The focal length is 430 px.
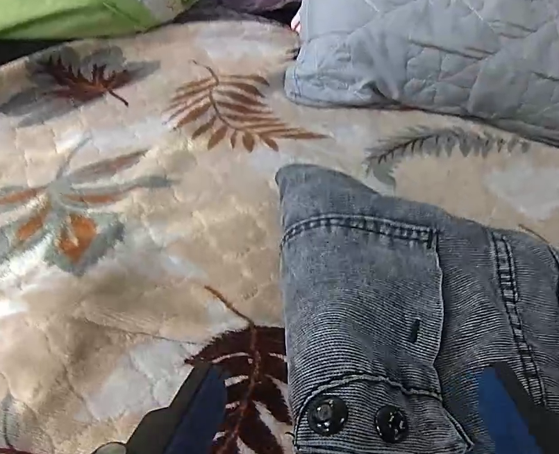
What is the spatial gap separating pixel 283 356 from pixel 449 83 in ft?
1.105

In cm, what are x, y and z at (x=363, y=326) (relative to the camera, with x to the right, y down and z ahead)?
(3.2, 3.9, 16.0)

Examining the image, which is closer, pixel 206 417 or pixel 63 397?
pixel 206 417

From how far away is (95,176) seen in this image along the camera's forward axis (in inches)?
11.76

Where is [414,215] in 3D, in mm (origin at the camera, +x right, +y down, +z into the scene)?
(70, -6, 212)

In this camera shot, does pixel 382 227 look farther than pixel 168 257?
No

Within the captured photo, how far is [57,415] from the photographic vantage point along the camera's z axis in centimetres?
16.7

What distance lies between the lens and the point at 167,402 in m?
0.184

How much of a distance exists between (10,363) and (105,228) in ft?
0.349

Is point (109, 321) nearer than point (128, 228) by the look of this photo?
Yes

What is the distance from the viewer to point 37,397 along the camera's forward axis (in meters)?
0.169

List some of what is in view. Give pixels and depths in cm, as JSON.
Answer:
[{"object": "grey quilted pillow", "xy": [489, 9], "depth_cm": 37.1}, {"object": "pants", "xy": [455, 370], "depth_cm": 15.8}, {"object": "leaf-print blanket", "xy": [38, 265], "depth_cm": 23.2}]

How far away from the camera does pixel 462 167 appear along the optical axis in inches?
14.63

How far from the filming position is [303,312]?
0.172 m

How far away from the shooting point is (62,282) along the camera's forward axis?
0.209m

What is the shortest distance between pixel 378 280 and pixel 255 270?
0.299 feet

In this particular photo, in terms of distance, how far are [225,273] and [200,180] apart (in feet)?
0.289

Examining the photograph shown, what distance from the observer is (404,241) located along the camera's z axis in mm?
199
